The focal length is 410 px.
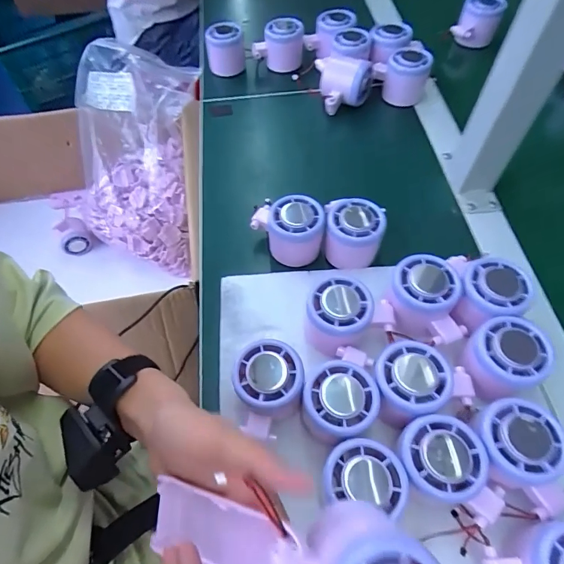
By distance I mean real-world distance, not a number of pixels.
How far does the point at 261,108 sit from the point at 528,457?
21.12 inches

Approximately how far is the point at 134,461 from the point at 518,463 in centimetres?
37.9

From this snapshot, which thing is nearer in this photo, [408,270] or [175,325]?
[408,270]

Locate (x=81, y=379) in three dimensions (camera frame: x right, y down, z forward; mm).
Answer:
(-174, 84, 344)

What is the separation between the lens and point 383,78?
58.4cm

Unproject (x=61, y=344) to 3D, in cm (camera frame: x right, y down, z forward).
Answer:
(-19.1, 5.4, 34.2)

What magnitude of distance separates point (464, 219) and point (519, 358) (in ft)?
0.668

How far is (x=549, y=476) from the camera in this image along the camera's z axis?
0.283 meters

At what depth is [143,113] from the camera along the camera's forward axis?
691 millimetres

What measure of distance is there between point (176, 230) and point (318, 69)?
342 millimetres

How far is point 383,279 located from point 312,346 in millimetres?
102

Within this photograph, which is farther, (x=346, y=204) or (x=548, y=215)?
(x=548, y=215)

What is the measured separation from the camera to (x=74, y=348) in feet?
1.123

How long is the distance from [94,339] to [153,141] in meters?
0.444

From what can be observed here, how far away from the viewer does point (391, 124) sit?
58.9 centimetres

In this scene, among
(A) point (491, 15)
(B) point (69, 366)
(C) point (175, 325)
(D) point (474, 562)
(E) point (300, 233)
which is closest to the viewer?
(D) point (474, 562)

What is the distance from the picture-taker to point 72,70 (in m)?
1.454

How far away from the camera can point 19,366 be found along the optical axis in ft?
1.006

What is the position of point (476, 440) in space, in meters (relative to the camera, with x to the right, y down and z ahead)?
(0.133, 0.109, 0.294)

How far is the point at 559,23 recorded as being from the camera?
332mm

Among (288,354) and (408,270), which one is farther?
(408,270)

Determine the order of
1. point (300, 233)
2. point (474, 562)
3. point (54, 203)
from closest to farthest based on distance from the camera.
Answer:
1. point (474, 562)
2. point (300, 233)
3. point (54, 203)

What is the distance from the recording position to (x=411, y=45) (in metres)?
0.579
